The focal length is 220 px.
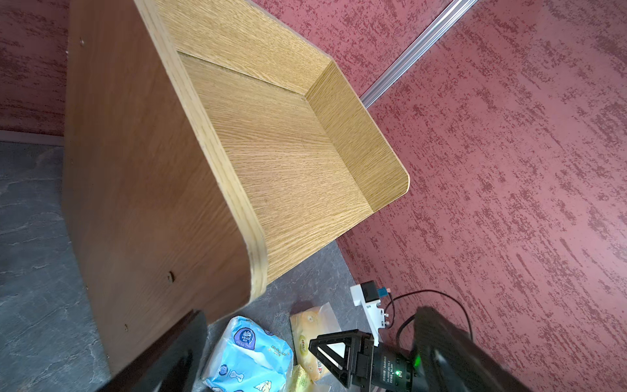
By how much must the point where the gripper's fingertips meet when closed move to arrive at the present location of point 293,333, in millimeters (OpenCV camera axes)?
(-42, 256, 423)

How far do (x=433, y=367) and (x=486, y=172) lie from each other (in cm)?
68.1

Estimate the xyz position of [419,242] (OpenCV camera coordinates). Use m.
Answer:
(0.348, 0.145, 0.706)

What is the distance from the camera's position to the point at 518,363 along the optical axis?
1.871ft

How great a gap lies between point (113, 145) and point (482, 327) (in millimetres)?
862

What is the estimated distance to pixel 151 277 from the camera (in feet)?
0.52

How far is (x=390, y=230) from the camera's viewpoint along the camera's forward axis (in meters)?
0.76

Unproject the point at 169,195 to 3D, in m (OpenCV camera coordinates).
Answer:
(-0.080, 0.001, 0.124)

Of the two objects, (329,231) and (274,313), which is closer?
(329,231)

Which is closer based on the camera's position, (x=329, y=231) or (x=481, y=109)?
(x=329, y=231)

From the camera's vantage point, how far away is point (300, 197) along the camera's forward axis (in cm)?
26.2

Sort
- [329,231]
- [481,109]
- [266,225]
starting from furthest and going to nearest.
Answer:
1. [481,109]
2. [329,231]
3. [266,225]

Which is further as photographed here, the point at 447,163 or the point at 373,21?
the point at 447,163

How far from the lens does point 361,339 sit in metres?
0.34

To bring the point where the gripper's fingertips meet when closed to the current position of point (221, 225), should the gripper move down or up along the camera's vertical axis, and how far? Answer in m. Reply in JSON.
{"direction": "up", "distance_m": 0.038}

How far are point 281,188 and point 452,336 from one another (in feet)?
0.65

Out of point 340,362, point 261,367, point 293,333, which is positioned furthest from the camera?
point 293,333

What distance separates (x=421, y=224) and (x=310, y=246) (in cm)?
58.9

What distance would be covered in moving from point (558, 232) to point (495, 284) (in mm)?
184

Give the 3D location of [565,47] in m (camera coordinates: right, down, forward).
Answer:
(0.584, -0.316, 0.502)

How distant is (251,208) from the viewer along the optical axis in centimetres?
10.0

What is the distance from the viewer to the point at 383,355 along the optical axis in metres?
0.34

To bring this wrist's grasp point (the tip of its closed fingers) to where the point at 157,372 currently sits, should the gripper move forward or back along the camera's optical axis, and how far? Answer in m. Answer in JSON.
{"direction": "back", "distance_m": 0.029}

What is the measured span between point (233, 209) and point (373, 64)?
0.72 metres

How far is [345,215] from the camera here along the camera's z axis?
0.30 metres

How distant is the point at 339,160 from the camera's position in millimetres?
377

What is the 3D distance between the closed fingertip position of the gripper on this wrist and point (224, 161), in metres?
0.08
